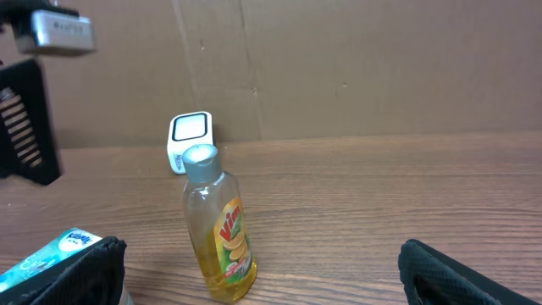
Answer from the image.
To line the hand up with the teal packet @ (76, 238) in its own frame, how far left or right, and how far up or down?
You'd move 16.2 centimeters left and 9.1 centimeters down.
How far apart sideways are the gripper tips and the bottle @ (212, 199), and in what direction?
5.0 centimeters left, more or less.
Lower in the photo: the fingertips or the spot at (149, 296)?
The spot at (149, 296) is lower in the photo.
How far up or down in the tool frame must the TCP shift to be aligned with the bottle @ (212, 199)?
It's 6.7 centimeters down in the gripper's frame.
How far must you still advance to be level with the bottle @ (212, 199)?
12.9 centimeters along the approach axis.
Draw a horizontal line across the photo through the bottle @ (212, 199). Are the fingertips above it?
No.
